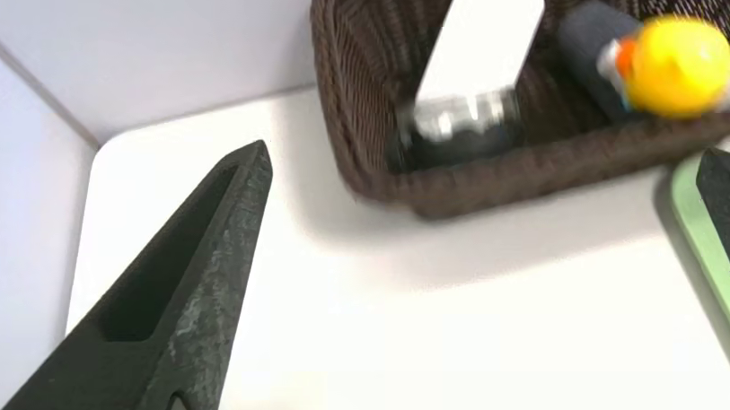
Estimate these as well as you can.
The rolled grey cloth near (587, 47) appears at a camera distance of 39.4 centimetres.
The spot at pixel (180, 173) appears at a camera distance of 49.0 centimetres.
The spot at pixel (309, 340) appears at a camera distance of 39.1 centimetres.
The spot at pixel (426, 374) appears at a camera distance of 36.2 centimetres.
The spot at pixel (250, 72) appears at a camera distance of 49.5 centimetres.
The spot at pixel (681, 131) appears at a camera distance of 29.6 centimetres.
